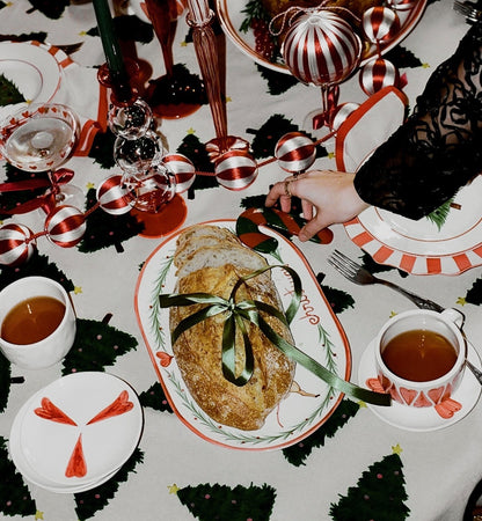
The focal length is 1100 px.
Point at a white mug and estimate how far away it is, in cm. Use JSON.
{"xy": [426, 387], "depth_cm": 101.7}
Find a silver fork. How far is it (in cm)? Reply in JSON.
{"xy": [370, 278], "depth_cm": 117.2}
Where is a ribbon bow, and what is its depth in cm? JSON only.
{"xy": [258, 321], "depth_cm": 107.1}
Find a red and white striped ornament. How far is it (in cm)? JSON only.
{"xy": [321, 48], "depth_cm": 117.0}
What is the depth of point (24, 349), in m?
1.098
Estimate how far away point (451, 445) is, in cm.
106.7
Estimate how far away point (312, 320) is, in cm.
114.0
